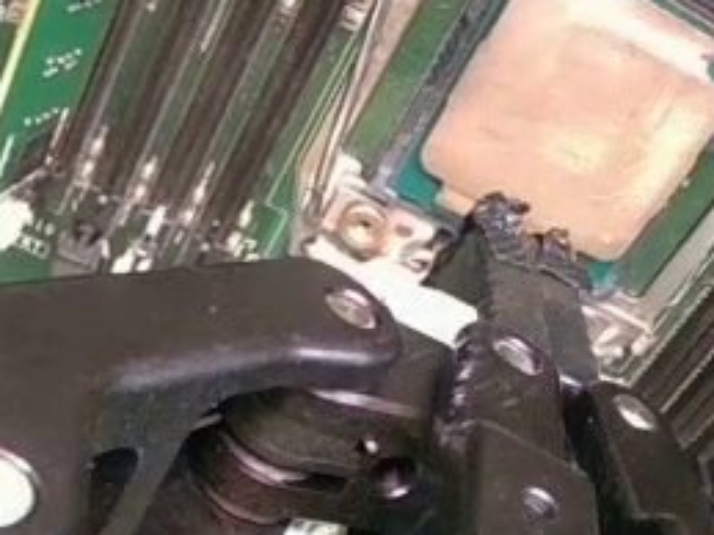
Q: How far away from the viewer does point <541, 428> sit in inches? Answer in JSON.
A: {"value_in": 4.3}
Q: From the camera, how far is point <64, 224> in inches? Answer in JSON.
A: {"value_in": 8.4}
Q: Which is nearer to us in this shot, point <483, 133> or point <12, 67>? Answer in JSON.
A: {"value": "point <12, 67>"}
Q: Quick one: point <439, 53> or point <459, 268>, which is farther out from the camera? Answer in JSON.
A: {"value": "point <439, 53>"}
